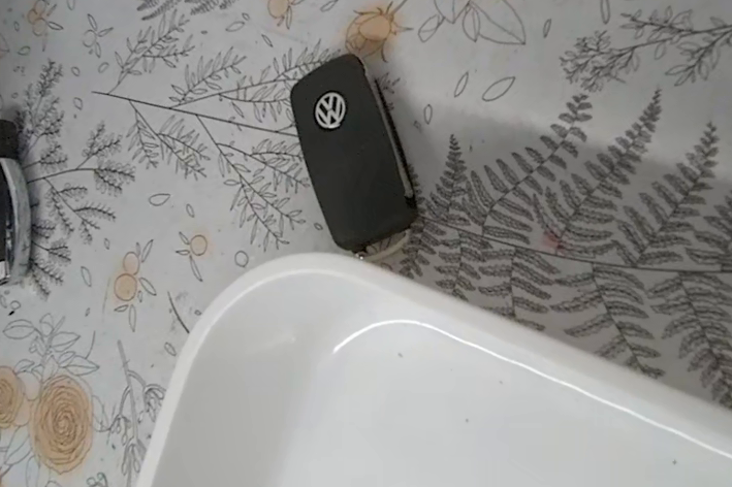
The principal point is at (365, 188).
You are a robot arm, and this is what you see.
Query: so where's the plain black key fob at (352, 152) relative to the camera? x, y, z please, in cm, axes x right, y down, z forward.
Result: (-0.5, -1.2, 24.2)
